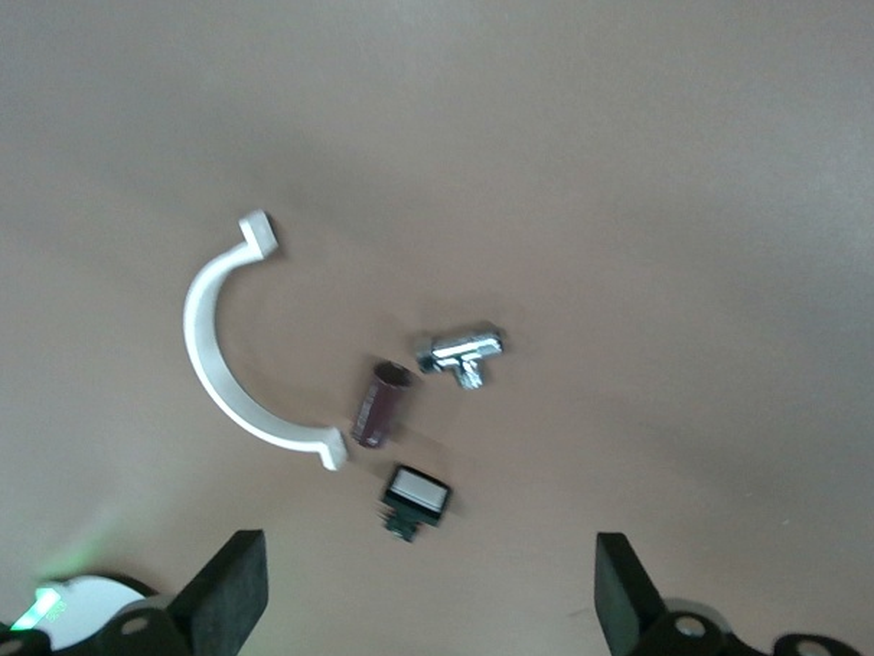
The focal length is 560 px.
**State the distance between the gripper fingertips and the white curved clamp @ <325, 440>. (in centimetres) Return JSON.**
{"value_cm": 28.9}

